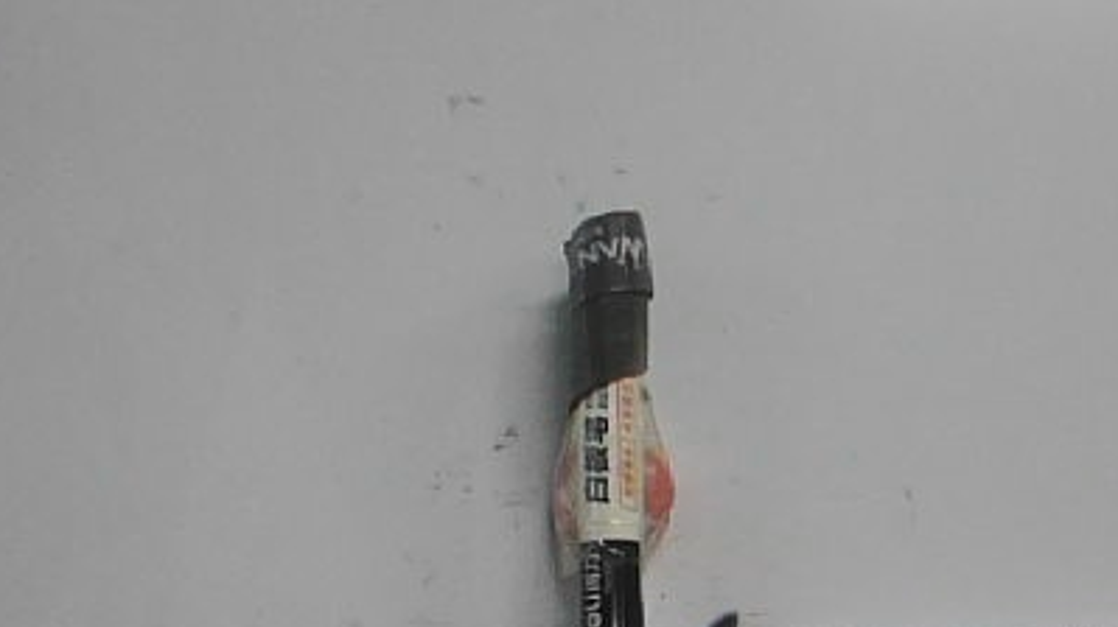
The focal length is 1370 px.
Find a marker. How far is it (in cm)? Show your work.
Location: (612, 485)
Endpoints: (561, 461), (668, 461)
Size in the image = 668 - 561 = 107 px
Actual size ≈ 2.6 cm
Depth = focal length · actual size / size in the image = 1370 · 2.6 / 107 = 33.3 cm
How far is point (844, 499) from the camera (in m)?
0.34
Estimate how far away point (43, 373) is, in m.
0.35
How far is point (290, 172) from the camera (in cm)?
36.0
